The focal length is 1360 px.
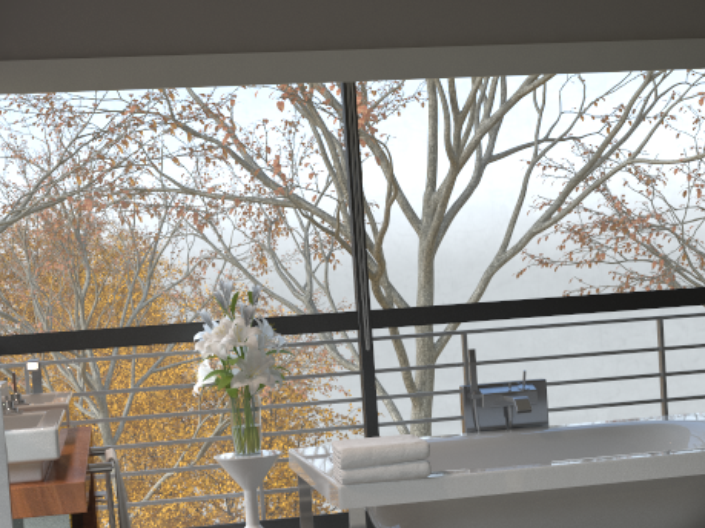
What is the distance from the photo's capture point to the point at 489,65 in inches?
266

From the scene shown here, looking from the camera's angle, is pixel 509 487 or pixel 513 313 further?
pixel 513 313

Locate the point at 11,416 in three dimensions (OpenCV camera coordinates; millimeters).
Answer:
(-1065, 478, 4249)

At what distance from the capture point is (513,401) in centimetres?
597

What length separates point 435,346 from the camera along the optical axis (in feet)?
67.3

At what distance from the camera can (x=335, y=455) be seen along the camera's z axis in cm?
486

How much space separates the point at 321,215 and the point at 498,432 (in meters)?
14.0

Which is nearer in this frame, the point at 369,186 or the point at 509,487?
the point at 509,487

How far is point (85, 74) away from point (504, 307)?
90.3 inches

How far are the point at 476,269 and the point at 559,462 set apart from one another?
354 centimetres

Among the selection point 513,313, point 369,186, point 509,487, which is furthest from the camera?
point 369,186

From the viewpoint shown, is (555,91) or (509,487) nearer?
(509,487)

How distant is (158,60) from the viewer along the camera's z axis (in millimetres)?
6468

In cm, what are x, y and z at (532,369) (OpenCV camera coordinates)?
(110, 64, 829)

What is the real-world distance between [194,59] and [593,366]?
3.35 meters

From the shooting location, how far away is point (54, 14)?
6.40 meters

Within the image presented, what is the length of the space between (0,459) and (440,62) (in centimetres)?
382

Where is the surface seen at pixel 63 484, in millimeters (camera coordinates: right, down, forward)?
(-769, 587, 3604)

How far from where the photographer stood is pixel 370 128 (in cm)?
1602

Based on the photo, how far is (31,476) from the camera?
3.67m

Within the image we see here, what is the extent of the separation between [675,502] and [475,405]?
4.06ft

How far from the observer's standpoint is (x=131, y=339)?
6.44 metres

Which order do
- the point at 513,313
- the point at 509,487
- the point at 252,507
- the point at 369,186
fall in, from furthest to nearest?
the point at 369,186
the point at 513,313
the point at 252,507
the point at 509,487
